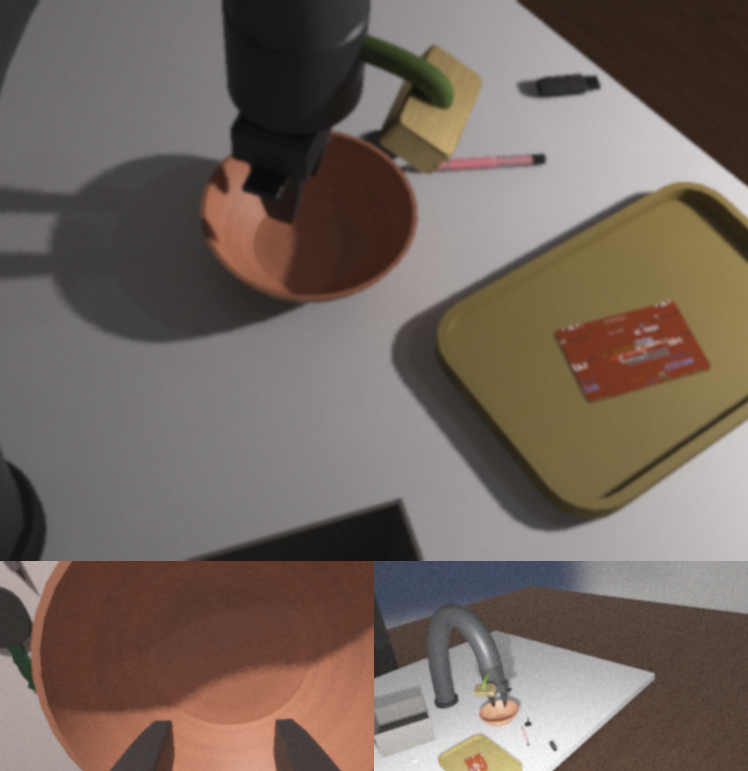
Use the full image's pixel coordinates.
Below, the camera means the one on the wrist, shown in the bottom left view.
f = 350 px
<question>Fingertips to the bowl at (x=230, y=640), what's the distance?
A) 42.4 cm
B) 10.1 cm
C) 5.0 cm
D) 20.7 cm</question>
<answer>C</answer>
